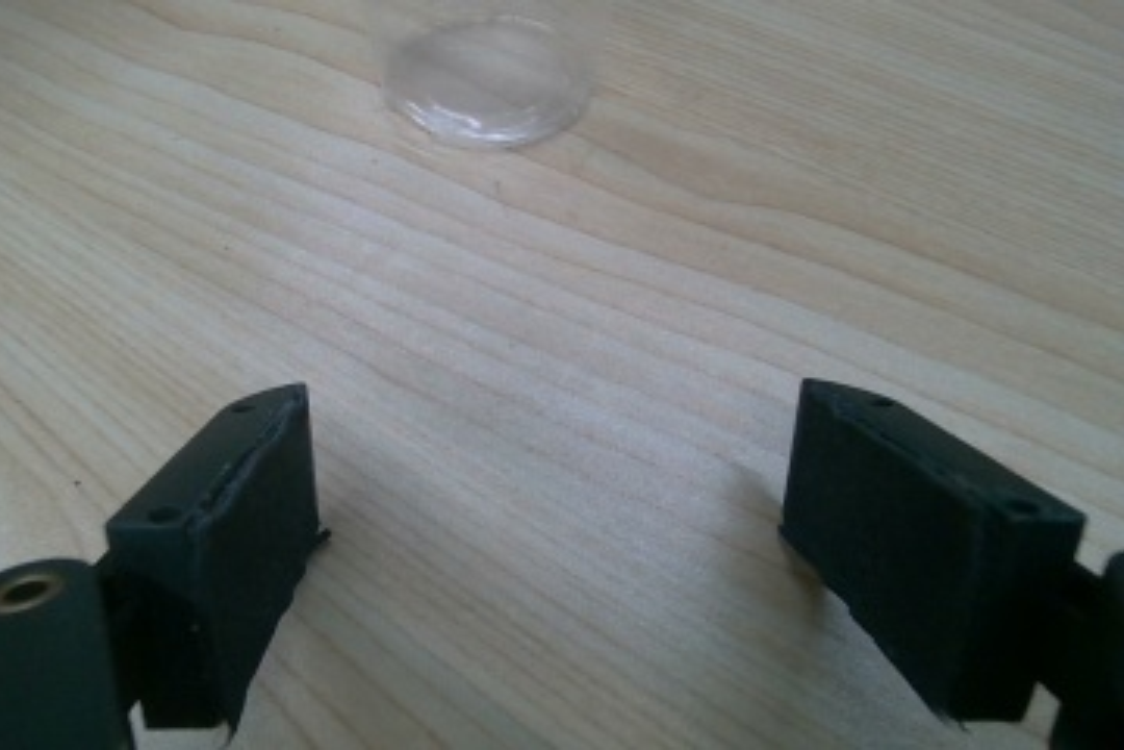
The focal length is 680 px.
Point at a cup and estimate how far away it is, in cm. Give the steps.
Location: (485, 60)
Edges: (382, 73), (594, 73)
Span in pixels = 594 - 382 = 212 px
Physical span ≈ 4.7 cm
Distance from the camera = focal length × physical span / span in pixels = 680 × 4.7 / 212 = 15.1 cm
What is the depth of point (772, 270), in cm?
12.7
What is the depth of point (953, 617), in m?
0.063
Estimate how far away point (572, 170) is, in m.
0.140
